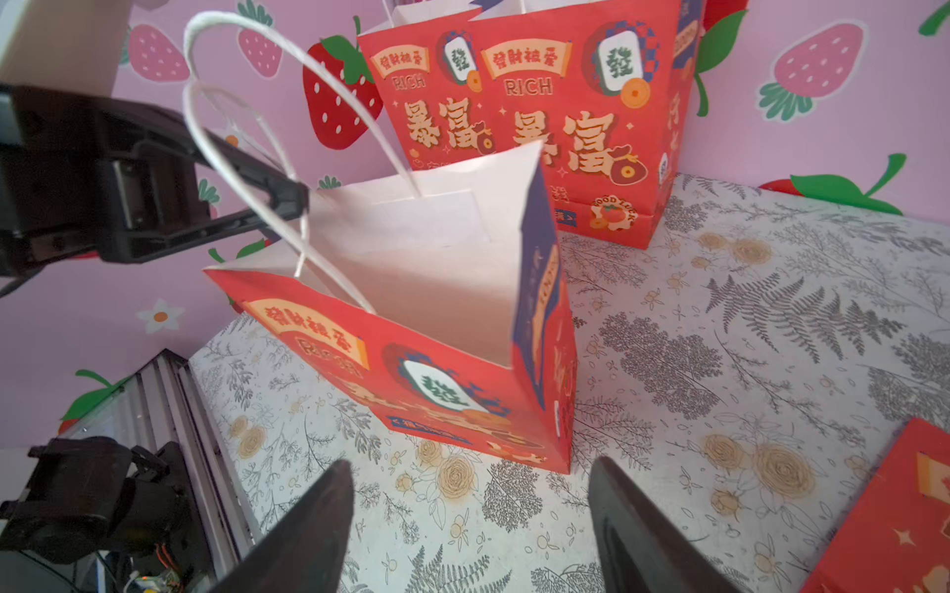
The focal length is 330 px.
The TCP must translate sideways to align with the bag at 575,77, by 4.2 inches right.
For the fingertips to be even with the bag at 575,77, the arm must advance 13.2 inches.
